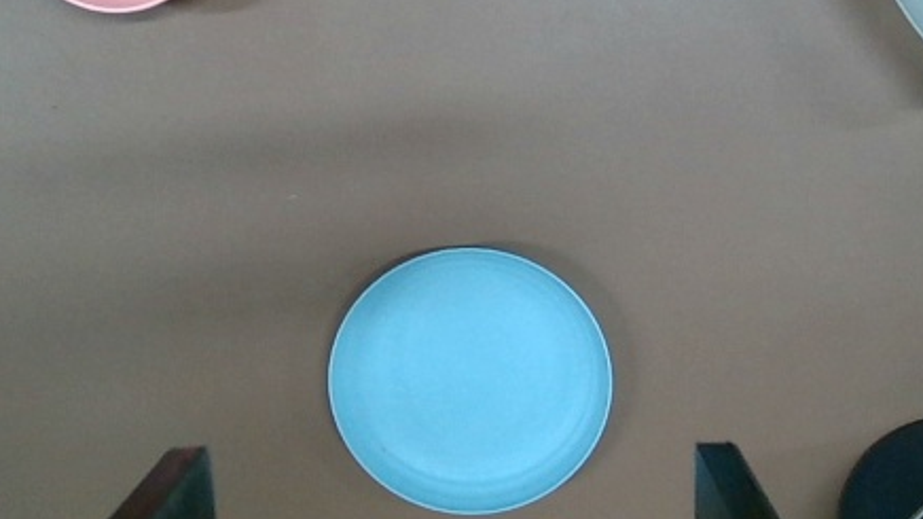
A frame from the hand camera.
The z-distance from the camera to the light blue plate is 60 centimetres.
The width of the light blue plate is 20 centimetres.
